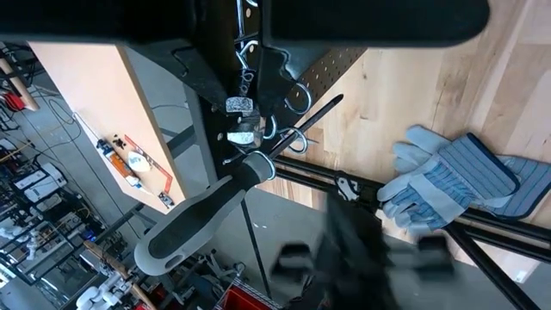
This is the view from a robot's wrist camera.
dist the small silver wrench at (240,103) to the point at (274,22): 2.2 inches.
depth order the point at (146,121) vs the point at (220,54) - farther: The point at (146,121).
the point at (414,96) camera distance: 20.8 inches.
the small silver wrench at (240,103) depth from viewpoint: 3.6 inches.
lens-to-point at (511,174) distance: 19.7 inches.
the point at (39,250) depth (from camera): 180.1 inches.
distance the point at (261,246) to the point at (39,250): 164.0 inches.
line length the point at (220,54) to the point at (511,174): 24.5 inches.
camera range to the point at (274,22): 1.4 inches.
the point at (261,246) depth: 115.7 inches.
